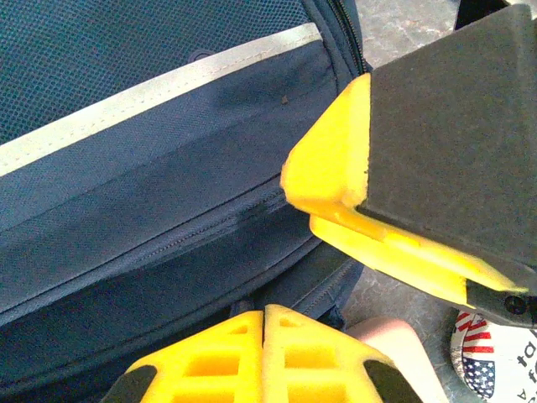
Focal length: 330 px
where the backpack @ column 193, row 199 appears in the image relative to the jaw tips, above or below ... above
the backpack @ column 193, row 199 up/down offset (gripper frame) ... up: 0.01 m
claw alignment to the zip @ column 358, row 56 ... right: 0.04 m, up: 0.07 m
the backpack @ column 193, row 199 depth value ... 0.14 m
